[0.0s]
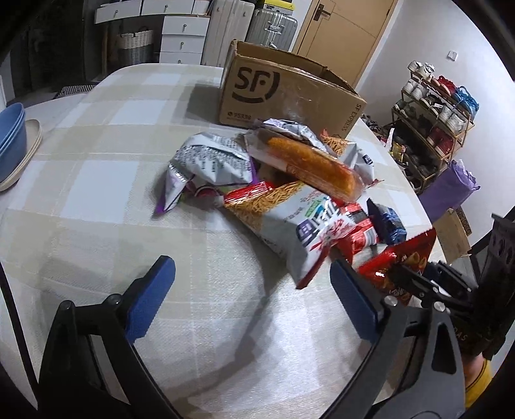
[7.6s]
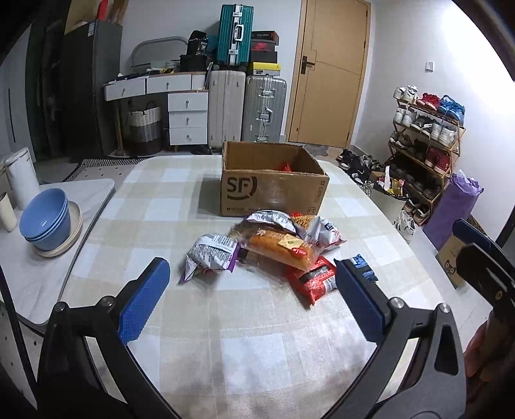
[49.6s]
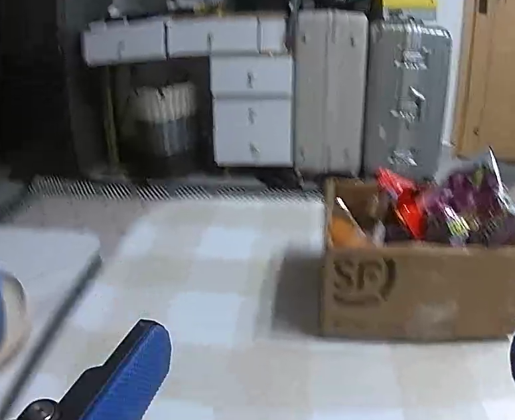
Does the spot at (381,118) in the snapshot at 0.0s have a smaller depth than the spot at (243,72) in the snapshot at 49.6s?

no

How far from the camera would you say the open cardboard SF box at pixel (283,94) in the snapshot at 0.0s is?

24.9 centimetres

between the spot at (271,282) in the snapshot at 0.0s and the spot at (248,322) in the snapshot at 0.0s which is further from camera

the spot at (271,282) in the snapshot at 0.0s

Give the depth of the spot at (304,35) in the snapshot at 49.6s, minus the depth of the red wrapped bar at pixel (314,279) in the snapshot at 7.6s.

157.2 centimetres

